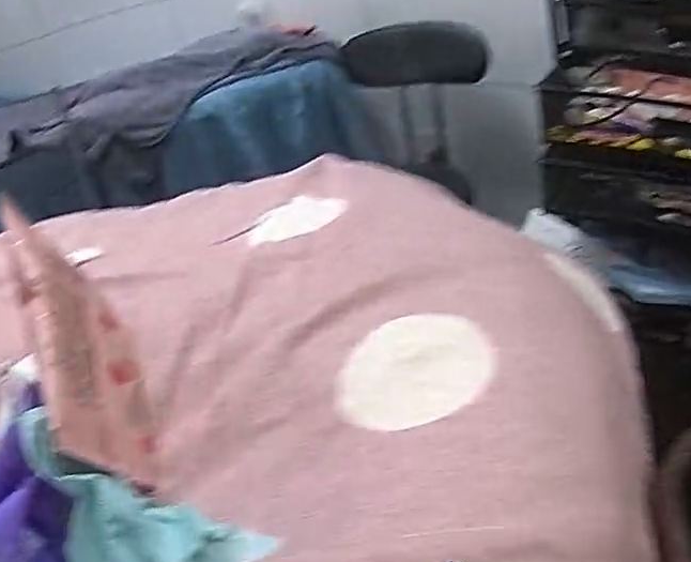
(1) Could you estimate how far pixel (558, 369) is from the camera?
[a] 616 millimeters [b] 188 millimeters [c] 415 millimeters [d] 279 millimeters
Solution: [d] 279 millimeters
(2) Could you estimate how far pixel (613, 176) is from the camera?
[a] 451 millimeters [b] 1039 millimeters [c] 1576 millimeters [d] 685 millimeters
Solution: [d] 685 millimeters
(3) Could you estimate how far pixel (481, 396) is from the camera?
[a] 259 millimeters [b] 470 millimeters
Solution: [a] 259 millimeters
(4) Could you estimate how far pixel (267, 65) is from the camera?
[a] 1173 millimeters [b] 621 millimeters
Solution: [a] 1173 millimeters
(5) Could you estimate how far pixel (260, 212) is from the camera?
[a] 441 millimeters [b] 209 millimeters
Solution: [a] 441 millimeters
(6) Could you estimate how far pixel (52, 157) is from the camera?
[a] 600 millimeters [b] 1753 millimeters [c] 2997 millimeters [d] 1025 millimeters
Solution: [d] 1025 millimeters
